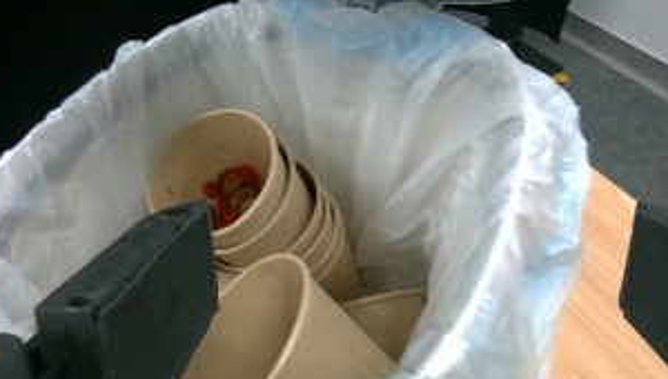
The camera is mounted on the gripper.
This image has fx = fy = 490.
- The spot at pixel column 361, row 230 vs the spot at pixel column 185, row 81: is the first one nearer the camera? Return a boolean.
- False
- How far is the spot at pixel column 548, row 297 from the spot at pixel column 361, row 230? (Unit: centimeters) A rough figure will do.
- Approx. 14 cm
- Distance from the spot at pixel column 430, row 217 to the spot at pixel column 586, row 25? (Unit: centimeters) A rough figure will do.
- Approx. 167 cm
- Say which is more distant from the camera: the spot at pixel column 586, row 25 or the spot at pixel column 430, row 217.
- The spot at pixel column 586, row 25
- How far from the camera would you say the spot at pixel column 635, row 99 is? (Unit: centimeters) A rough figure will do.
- Approx. 141 cm
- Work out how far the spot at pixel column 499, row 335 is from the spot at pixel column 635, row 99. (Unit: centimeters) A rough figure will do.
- Approx. 159 cm
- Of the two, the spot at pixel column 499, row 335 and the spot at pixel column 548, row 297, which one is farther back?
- The spot at pixel column 548, row 297
